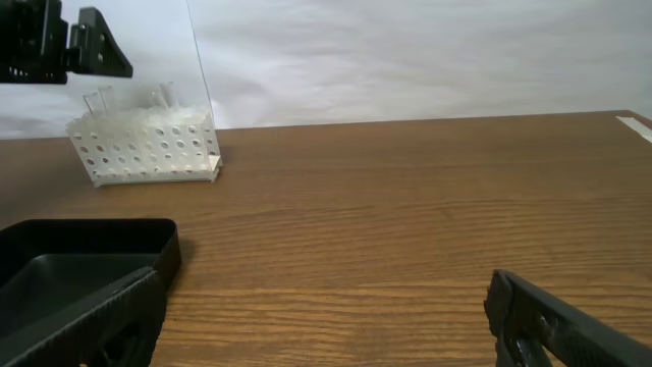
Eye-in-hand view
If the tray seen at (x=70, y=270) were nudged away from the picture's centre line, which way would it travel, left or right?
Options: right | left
left
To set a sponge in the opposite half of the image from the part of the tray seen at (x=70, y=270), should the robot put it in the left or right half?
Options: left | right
right
